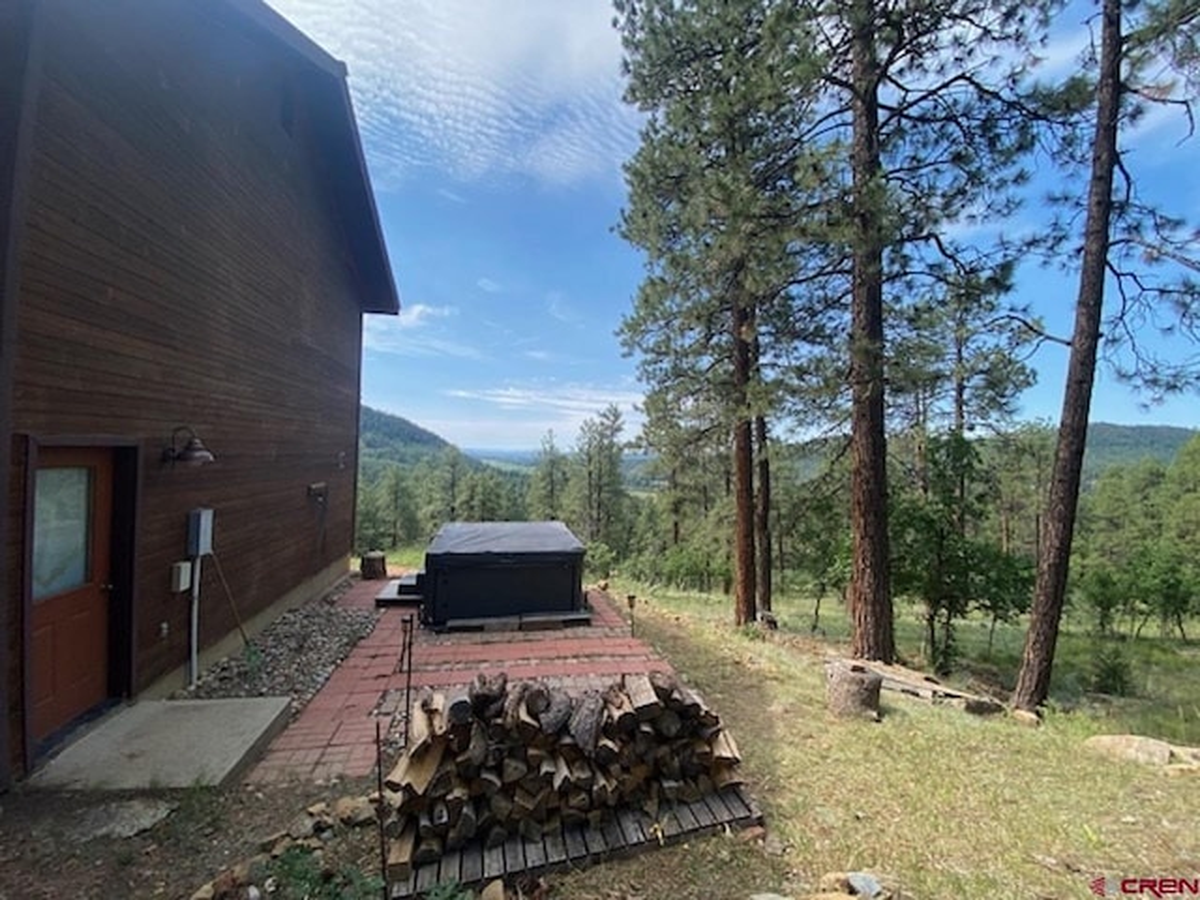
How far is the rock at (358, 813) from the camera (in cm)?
278.5
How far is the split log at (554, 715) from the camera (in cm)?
277.3
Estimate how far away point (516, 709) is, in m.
2.721
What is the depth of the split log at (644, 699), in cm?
289.2
